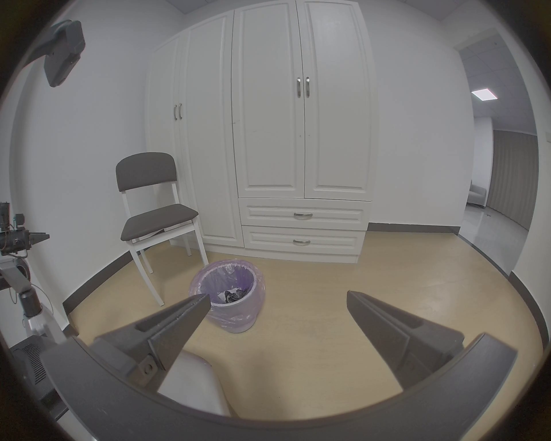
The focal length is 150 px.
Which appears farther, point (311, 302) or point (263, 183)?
point (263, 183)

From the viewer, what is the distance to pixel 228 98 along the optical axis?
2.215 feet

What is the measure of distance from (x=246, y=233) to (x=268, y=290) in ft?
1.315

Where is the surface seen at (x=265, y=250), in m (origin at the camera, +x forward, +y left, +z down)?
(1.027, 0.068, 0.205)

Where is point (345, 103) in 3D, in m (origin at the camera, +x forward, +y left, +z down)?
(0.592, -0.358, -0.594)

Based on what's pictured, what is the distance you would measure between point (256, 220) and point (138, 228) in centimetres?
65.1

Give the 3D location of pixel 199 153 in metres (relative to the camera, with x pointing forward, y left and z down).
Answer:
(0.836, 0.482, -0.429)

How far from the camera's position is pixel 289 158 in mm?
762

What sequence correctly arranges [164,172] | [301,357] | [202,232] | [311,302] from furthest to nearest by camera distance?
[202,232] > [164,172] > [311,302] > [301,357]

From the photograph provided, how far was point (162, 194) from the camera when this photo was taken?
3.338ft

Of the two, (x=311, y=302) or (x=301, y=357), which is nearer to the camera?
(x=301, y=357)

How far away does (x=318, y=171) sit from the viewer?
76.0 cm

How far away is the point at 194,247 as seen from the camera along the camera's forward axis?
1168 mm

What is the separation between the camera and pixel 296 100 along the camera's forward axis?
63.4cm

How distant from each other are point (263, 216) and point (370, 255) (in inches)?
33.77

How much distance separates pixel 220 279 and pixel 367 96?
1146 millimetres

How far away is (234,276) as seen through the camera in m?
0.627

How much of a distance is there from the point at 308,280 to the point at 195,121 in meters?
1.197

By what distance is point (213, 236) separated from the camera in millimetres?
1064

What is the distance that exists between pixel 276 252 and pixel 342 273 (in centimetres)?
45.3

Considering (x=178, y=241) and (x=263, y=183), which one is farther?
(x=178, y=241)

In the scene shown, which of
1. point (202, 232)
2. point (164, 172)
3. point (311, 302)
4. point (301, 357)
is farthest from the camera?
point (202, 232)

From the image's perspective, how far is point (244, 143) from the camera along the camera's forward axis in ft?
2.522
